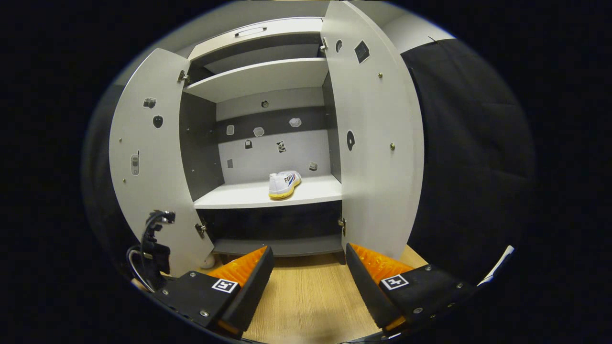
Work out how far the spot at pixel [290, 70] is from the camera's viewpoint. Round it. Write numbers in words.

Thirty-nine centimetres.

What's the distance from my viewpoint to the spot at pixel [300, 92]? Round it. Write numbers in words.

Fifty-seven centimetres.

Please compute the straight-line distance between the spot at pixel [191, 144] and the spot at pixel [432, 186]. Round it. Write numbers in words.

One hundred thirty-six centimetres.

